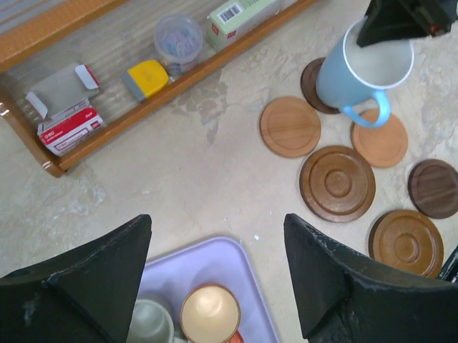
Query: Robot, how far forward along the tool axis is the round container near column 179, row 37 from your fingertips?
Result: 29 cm or so.
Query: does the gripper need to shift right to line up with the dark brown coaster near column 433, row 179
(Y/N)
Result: Y
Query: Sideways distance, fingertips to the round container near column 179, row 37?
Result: Around 6 cm to the left.
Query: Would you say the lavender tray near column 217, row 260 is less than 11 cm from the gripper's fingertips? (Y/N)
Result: N
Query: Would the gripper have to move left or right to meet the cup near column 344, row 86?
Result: Right, I think.
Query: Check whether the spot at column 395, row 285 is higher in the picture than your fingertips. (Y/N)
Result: N.
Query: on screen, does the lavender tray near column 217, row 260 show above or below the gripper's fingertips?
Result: In the photo, the lavender tray near column 217, row 260 is below the gripper's fingertips.
